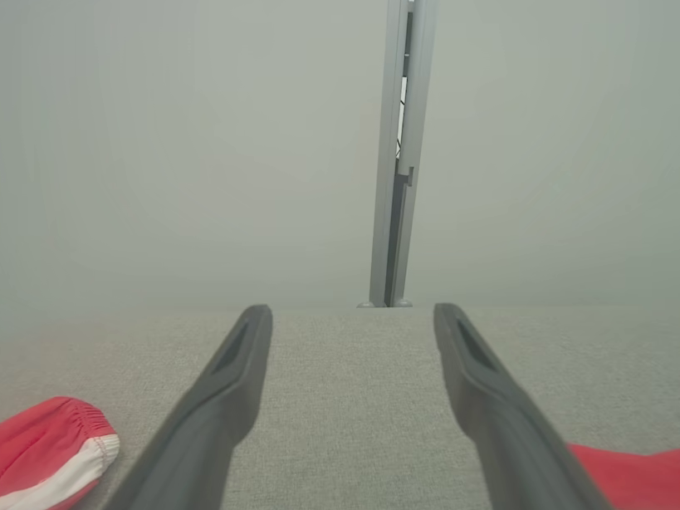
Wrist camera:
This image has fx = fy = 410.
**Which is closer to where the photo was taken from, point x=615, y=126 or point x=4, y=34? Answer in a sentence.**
Looking at point x=615, y=126 and point x=4, y=34, what sits nearer the lens is point x=4, y=34.

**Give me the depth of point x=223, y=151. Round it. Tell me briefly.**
The range from the camera to point x=223, y=151 is 26 inches.

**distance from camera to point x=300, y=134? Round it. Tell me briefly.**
The range from the camera to point x=300, y=134 is 26 inches.

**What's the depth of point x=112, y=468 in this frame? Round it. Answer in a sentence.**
Seen from the camera, point x=112, y=468 lies at a depth of 10 inches.

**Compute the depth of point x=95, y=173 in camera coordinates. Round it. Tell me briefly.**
The camera's distance to point x=95, y=173 comes out to 26 inches.

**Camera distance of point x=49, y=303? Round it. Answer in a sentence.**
Relative to the camera, point x=49, y=303 sits at a depth of 29 inches.

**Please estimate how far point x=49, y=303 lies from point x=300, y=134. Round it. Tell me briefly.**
The straight-line distance between point x=49, y=303 and point x=300, y=134 is 21 inches.

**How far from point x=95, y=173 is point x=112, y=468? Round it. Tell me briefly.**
From point x=112, y=468 to point x=95, y=173 it is 22 inches.

